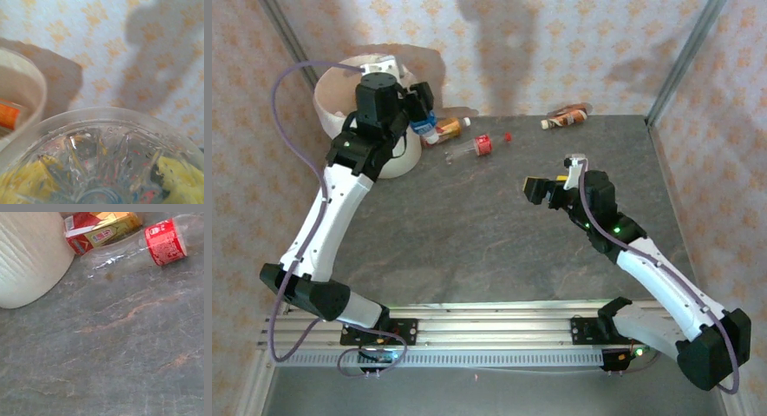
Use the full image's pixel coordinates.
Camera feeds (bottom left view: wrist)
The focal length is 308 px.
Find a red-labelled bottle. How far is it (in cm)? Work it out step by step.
Position in the image: (166, 242)
Opposite edges: (151, 226), (166, 264)
Size in the image = sqrt((166 - 151)**2 + (264 - 226)**2) = 41 px
Real size ~ 6.1 cm
Depth = focal length * real size / size in the image = 308 * 6.1 / 41 = 45.8 cm
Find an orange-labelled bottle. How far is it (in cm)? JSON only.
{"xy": [107, 222], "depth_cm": 54.7}
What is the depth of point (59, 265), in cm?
58.0
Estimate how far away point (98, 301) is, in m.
0.506
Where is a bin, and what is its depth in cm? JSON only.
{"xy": [9, 254], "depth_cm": 50.5}
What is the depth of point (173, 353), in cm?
38.6
